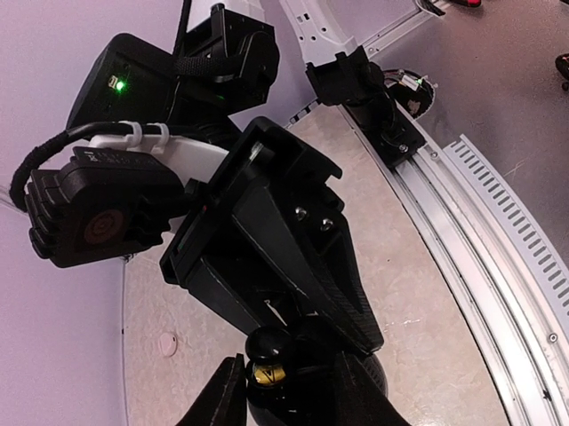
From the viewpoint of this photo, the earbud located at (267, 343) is 0.09 meters away.
